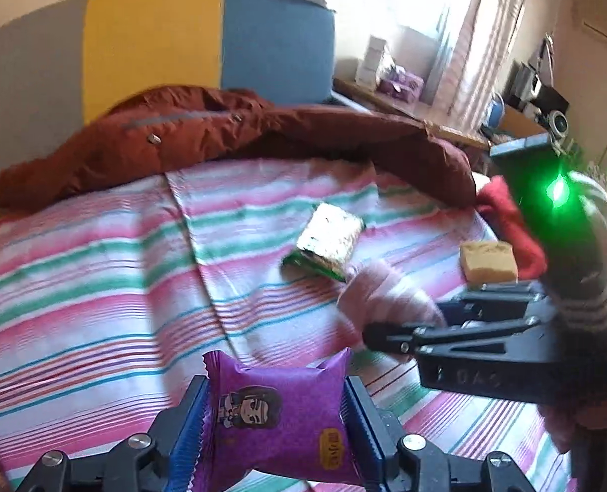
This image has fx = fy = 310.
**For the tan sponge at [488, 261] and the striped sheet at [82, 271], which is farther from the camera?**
Probably the tan sponge.

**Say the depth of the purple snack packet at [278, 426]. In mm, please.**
86 mm or so.

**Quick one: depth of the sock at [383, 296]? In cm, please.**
Around 19 cm.

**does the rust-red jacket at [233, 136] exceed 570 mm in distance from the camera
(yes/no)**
no

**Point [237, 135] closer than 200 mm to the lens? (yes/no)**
no

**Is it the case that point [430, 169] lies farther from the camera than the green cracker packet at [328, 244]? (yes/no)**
yes

